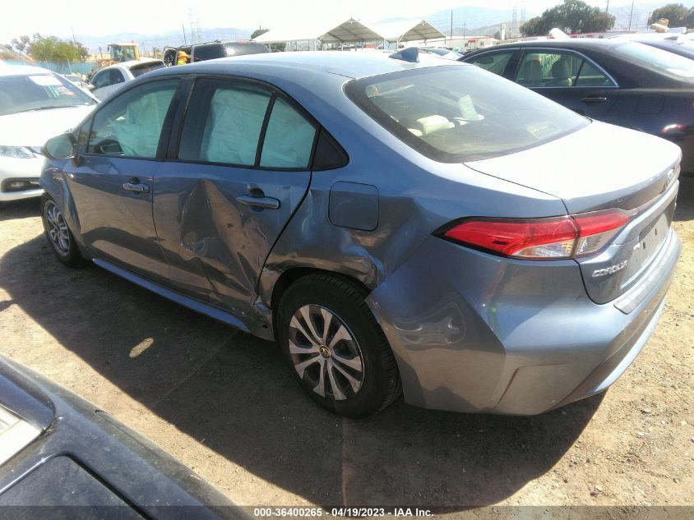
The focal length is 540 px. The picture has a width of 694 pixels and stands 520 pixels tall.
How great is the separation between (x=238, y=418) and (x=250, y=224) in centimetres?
96

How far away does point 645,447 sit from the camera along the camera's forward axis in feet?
7.62

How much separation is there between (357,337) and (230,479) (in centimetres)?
81

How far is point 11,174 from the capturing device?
585 cm

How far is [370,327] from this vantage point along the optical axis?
2213 millimetres

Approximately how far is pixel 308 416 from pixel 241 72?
1.76 metres

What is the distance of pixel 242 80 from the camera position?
8.99ft

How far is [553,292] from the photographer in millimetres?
1881

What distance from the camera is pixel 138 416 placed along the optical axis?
2.70m

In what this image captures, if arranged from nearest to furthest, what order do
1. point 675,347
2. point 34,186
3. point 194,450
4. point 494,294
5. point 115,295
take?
point 494,294 → point 194,450 → point 675,347 → point 115,295 → point 34,186

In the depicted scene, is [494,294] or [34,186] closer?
[494,294]

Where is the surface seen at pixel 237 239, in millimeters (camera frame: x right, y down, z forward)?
(-540, -101, 2657)

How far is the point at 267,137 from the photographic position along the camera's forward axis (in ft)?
8.52

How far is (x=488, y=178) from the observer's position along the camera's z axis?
1.95 m

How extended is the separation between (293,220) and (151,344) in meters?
1.54

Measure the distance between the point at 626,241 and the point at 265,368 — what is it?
196 cm

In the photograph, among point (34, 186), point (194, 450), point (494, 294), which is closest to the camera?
point (494, 294)

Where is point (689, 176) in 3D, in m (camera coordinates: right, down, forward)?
(3.18, -0.78, 5.01)

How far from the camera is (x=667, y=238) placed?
2495 millimetres

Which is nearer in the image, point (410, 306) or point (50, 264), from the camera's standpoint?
point (410, 306)

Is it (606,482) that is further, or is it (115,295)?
(115,295)

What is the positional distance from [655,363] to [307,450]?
1900 millimetres

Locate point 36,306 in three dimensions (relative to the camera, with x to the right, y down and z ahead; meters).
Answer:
(-2.26, 0.34, 3.93)
